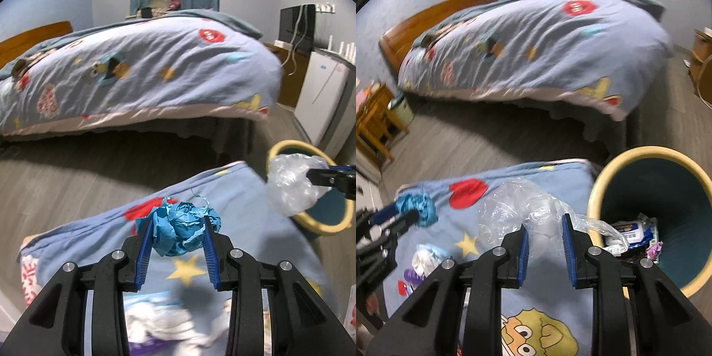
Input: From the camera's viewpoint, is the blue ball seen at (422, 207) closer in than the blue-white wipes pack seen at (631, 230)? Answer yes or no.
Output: Yes.
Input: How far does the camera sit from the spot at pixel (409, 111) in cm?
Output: 112.7 centimeters.
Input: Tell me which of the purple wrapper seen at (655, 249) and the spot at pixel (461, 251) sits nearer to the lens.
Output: The spot at pixel (461, 251).
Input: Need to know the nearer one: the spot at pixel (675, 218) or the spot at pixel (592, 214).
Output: The spot at pixel (592, 214).
